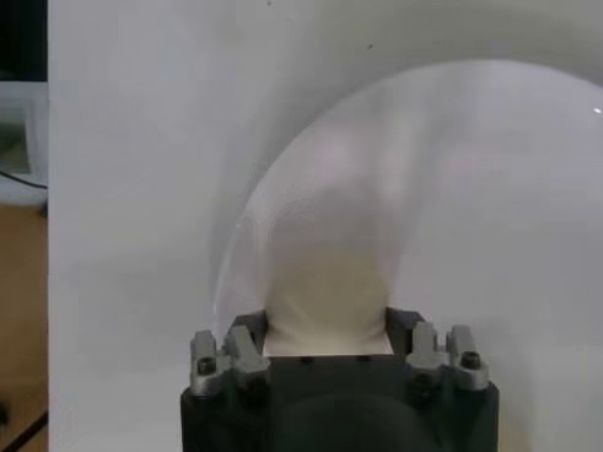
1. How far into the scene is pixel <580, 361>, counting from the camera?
Approx. 25.2 centimetres.
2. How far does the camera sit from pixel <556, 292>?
Approx. 25.3 centimetres.
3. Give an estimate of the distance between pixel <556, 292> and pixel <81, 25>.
Approx. 34.9 centimetres.
